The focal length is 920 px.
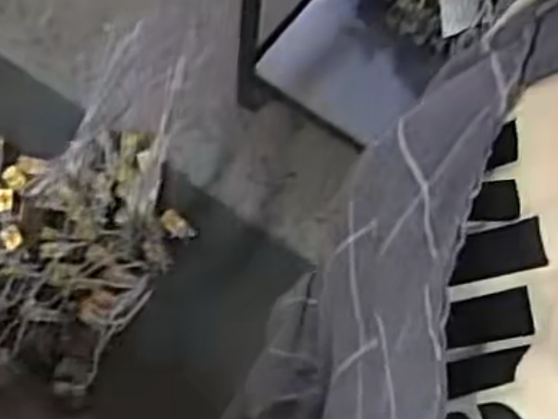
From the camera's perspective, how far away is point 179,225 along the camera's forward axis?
1.444 m

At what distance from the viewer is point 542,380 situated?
232 mm

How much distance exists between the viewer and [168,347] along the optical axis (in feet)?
4.609

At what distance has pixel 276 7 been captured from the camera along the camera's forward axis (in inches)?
65.12

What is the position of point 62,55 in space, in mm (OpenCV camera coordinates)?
(-390, -277, 1631)

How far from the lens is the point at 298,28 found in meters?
1.566

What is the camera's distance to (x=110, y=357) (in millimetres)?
1378

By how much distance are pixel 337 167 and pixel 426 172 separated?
4.243 ft

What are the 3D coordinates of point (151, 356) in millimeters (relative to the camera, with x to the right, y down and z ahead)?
(-194, 224, 1396)

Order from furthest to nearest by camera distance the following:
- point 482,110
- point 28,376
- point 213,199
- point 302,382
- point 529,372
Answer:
1. point 213,199
2. point 28,376
3. point 302,382
4. point 482,110
5. point 529,372

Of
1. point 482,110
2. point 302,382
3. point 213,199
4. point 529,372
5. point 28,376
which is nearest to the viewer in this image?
point 529,372

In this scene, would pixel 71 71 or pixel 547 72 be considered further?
pixel 71 71

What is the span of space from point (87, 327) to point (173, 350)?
140 millimetres

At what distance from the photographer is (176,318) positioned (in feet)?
4.645

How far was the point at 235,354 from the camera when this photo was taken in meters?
1.413

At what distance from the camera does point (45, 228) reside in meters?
1.404

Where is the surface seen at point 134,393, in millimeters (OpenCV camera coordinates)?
(-217, 277, 1375)

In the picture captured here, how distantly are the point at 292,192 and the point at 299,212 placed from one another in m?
0.039

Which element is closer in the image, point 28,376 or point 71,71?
point 28,376

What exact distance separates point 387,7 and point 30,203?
67.5 centimetres

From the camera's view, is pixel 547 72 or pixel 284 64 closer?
pixel 547 72

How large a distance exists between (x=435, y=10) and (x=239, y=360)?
660mm

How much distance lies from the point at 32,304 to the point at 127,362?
0.170m
